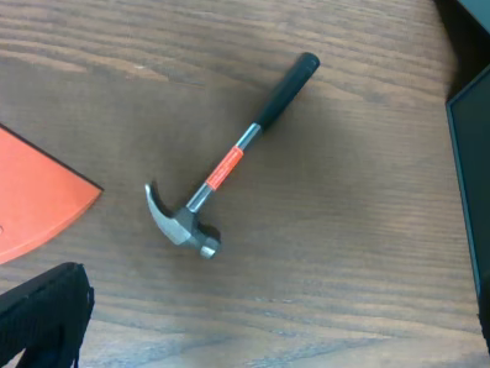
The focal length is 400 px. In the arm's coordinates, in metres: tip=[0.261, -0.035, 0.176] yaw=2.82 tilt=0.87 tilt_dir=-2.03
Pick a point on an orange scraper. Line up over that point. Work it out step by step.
Orange scraper: pixel (10, 196)
Where the gripper would land: (238, 304)
Gap right in the picture ≈ -0.151 m
Gap up in the picture ≈ 0.062 m
Picture right, in the arm's axes = (cos(yaw), sin(yaw)) = (cos(2.82), sin(2.82)) = (-0.949, 0.316)
Picture up, in the arm's axes = (-sin(yaw), cos(yaw)) = (-0.316, -0.949)
Move = gap right · picture right + gap up · picture up = -0.151 · (-0.949, 0.316) + 0.062 · (-0.316, -0.949) = (0.124, -0.107) m
New position = tip + move = (0.261, -0.035) + (0.124, -0.107) = (0.385, -0.142) m
Distance to move = √(0.124² + (-0.107)²) = 0.164 m
Lined up before the move (within 0.02 m)? 0.164 ≥ 0.02, so no
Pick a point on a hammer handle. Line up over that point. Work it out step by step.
Hammer handle: pixel (306, 64)
Where the gripper would land: (238, 304)
Gap right in the picture ≈ 0.046 m
Gap up in the picture ≈ 0.186 m
Picture right, in the arm's axes = (cos(yaw), sin(yaw)) = (cos(2.82), sin(2.82)) = (-0.949, 0.316)
Picture up, in the arm's axes = (-sin(yaw), cos(yaw)) = (-0.316, -0.949)
Move = gap right · picture right + gap up · picture up = 0.046 · (-0.949, 0.316) + 0.186 · (-0.316, -0.949) = (-0.102, -0.162) m
New position = tip + move = (0.261, -0.035) + (-0.102, -0.162) = (0.159, -0.197) m
Distance to move = √((-0.102)² + (-0.162)²) = 0.191 m
Lined up before the move (within 0.02 m)? 0.191 ≥ 0.02, so no
